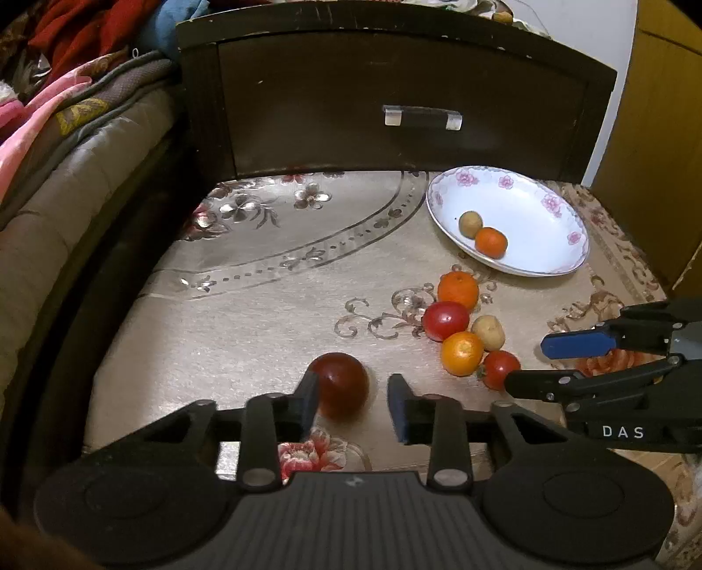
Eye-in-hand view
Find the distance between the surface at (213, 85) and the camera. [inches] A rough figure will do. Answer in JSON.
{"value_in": 11}

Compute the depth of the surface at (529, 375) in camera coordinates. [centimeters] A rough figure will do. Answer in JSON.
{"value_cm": 17}

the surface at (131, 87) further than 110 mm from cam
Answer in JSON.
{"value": true}

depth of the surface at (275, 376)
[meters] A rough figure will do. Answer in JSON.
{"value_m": 0.22}

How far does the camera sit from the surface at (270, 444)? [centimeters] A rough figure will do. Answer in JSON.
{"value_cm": 7}

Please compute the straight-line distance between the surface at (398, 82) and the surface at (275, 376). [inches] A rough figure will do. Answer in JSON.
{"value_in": 13}

